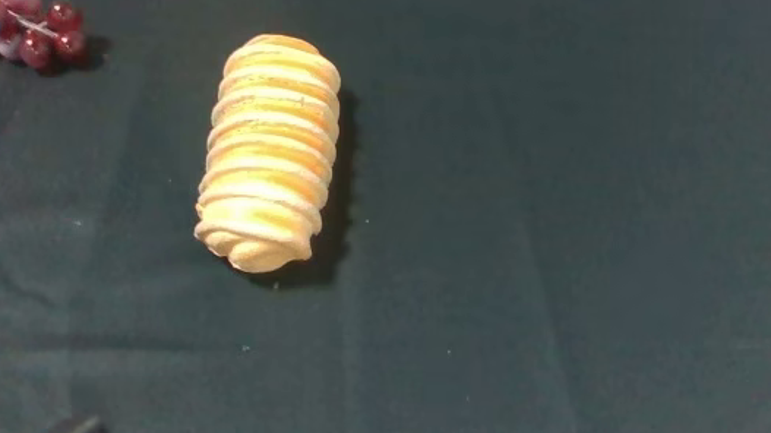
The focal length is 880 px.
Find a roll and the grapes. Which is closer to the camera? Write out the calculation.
Roll: pixel (269, 152), depth: about 42.6 cm
Grapes: pixel (21, 21), depth: about 49.9 cm
Comparison: 42.6 < 49.9
Closer to the camera: roll
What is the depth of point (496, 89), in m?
0.508
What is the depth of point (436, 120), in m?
0.492
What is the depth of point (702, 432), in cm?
37.4
